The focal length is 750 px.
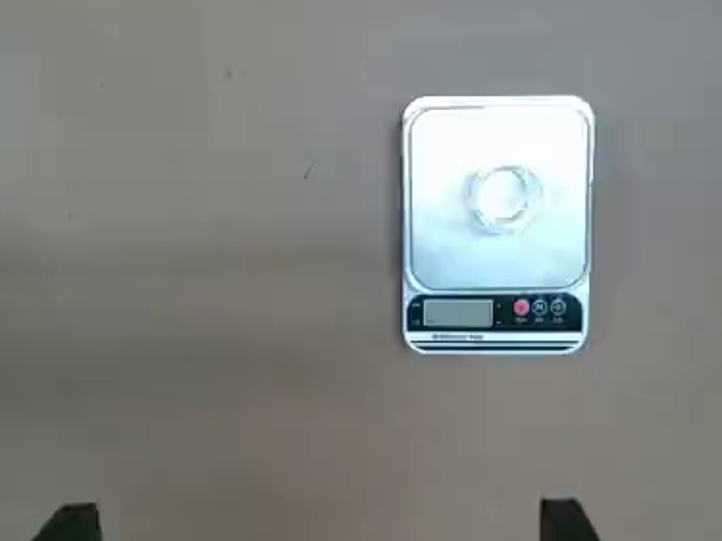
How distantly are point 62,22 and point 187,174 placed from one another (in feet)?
0.51

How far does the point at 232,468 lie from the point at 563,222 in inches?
13.44

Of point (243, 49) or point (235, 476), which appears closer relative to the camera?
point (243, 49)

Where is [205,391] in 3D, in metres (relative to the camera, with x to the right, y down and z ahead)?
(-0.131, 0.101, 0.630)

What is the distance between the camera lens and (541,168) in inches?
22.03

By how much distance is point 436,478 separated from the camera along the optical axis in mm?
632

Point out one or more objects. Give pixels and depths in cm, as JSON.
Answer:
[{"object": "measuring cup", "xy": [503, 191], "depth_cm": 56.2}]

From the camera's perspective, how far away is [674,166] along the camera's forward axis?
0.58 metres

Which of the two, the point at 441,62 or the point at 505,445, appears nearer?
the point at 441,62

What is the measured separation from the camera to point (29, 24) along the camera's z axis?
590 mm

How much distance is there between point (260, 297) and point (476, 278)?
0.579 ft

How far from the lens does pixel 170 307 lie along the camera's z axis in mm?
621

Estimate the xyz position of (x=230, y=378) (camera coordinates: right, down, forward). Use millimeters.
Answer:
(-109, 90, 627)

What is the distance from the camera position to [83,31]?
589mm

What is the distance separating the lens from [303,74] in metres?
0.59

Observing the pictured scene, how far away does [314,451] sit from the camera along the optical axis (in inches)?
24.93

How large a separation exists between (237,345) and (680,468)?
0.38m
